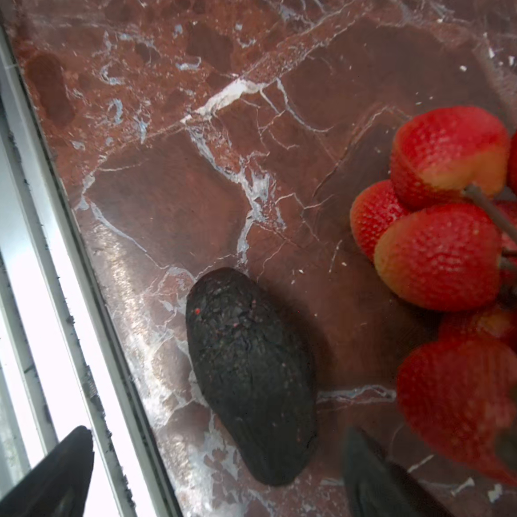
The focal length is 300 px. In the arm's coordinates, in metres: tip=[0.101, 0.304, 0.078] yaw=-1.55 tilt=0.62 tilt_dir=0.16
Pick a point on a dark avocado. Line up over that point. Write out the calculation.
Dark avocado: pixel (250, 374)
Going straight down, the gripper lands at: (217, 411)
Offset right in the image ≈ 0.013 m
Offset up in the image ≈ 0.015 m
Image right, in the arm's axes = (cos(yaw), sin(yaw)) = (cos(-1.55), sin(-1.55)) = (0.021, -1.000)
Image up, in the arm's axes = (-sin(yaw), cos(yaw)) = (1.000, 0.021)
Move = offset right * image right + offset up * image up = 0.013 * (0.021, -1.000) + 0.015 * (1.000, 0.021) = (0.015, -0.013) m
Goal = tip + move = (0.101, 0.304) + (0.015, -0.013) = (0.116, 0.291) m
Length of the move = sqrt(0.015^2 + (-0.013)^2) = 0.01985 m
Lined up already (within 0.02 m)? 0.01985 < 0.02, so yes
